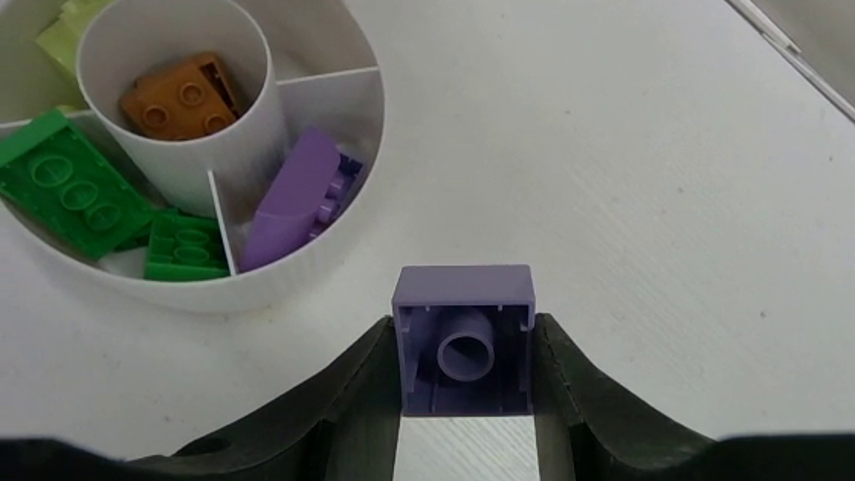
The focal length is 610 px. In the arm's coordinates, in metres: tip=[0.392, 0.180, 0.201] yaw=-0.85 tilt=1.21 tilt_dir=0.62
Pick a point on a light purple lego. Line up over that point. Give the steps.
Light purple lego: pixel (463, 339)
Spot straight below the gripper: (469, 329)
Offset right in the picture ≈ -0.004 m
Offset up in the picture ≈ -0.005 m
Picture right, in the arm's axes = (cos(yaw), sin(yaw)) = (cos(-0.85), sin(-0.85)) = (0.660, -0.751)
Picture up, in the arm's axes = (-sin(yaw), cos(yaw)) = (0.751, 0.660)
Move = offset right × picture right + offset up × picture up = -0.004 × (0.660, -0.751) + (-0.005) × (0.751, 0.660) = (-0.006, 0.000) m
New position = tip + move = (0.392, 0.180) + (-0.006, 0.000) = (0.386, 0.180) m
Length of the move = √((-0.006)² + 0.000²) = 0.006 m
Already lined up (within 0.02 m)? 0.006 < 0.02, so yes
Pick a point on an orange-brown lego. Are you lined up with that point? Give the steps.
Orange-brown lego: pixel (190, 95)
Spot straight below the gripper: (469, 329)
Offset right in the picture ≈ -0.094 m
Offset up in the picture ≈ 0.104 m
Picture right, in the arm's axes = (cos(yaw), sin(yaw)) = (cos(-0.85), sin(-0.85)) = (0.660, -0.751)
Picture up, in the arm's axes = (-sin(yaw), cos(yaw)) = (0.751, 0.660)
Move = offset right × picture right + offset up × picture up = -0.094 × (0.660, -0.751) + 0.104 × (0.751, 0.660) = (0.016, 0.139) m
New position = tip + move = (0.392, 0.180) + (0.016, 0.139) = (0.408, 0.319) m
Length of the move = √(0.016² + 0.139²) = 0.140 m
Lined up (within 0.02 m)? 0.140 ≥ 0.02, so no
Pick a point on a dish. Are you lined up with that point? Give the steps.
Dish: pixel (228, 296)
Spot straight below the gripper: (469, 329)
Offset right in the picture ≈ -0.074 m
Offset up in the picture ≈ 0.031 m
Picture right, in the arm's axes = (cos(yaw), sin(yaw)) = (cos(-0.85), sin(-0.85)) = (0.660, -0.751)
Picture up, in the arm's axes = (-sin(yaw), cos(yaw)) = (0.751, 0.660)
Move = offset right × picture right + offset up × picture up = -0.074 × (0.660, -0.751) + 0.031 × (0.751, 0.660) = (-0.026, 0.076) m
New position = tip + move = (0.392, 0.180) + (-0.026, 0.076) = (0.366, 0.256) m
Length of the move = √((-0.026)² + 0.076²) = 0.080 m
Lined up (within 0.02 m)? 0.080 ≥ 0.02, so no
